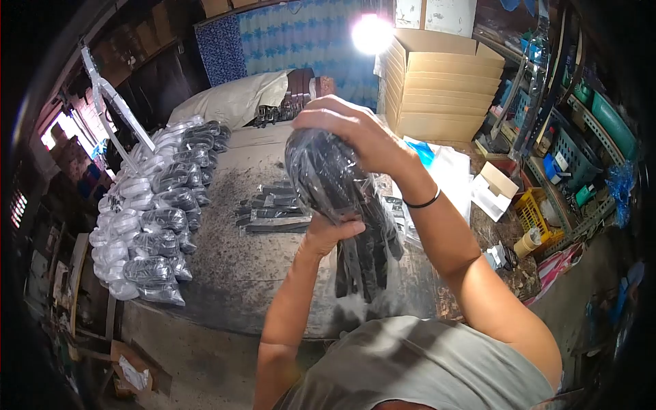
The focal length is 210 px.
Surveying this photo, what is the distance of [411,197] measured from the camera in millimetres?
265

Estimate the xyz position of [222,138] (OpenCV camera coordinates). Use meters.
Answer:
(-0.656, -0.426, 1.105)

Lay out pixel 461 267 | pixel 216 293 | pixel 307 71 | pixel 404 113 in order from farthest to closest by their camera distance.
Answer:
pixel 307 71, pixel 404 113, pixel 216 293, pixel 461 267

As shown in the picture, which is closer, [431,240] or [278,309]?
[431,240]

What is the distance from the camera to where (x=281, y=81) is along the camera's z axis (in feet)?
3.749

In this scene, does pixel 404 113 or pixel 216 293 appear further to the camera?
pixel 404 113

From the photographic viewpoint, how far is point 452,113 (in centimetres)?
84.6

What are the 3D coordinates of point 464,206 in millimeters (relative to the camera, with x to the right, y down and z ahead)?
(566, -8, 754)

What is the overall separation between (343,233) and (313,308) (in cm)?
45.3

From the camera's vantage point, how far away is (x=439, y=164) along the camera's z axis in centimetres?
91.7

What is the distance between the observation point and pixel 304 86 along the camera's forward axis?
1.221 metres

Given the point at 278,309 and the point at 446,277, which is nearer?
the point at 446,277

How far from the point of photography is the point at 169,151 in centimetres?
94.2

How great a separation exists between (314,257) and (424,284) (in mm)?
498

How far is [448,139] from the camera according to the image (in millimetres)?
1054

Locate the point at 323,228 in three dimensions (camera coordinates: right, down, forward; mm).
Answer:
(-11, 31, 326)

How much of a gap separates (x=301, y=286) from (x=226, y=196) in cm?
77.9

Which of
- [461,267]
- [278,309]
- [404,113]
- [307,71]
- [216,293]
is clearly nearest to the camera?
[461,267]

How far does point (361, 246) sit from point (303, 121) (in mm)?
221

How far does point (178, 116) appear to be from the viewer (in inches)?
48.82

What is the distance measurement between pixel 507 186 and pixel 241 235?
3.972 ft

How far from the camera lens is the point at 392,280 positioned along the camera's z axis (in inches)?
26.31

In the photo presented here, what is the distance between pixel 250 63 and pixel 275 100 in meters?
1.003
